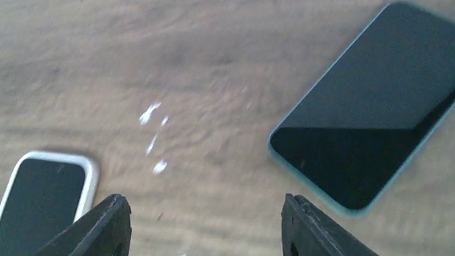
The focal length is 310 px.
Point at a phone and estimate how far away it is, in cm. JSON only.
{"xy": [352, 134], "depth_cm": 19.4}
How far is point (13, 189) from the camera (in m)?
0.248
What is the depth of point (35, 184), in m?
0.244
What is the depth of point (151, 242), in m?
0.212
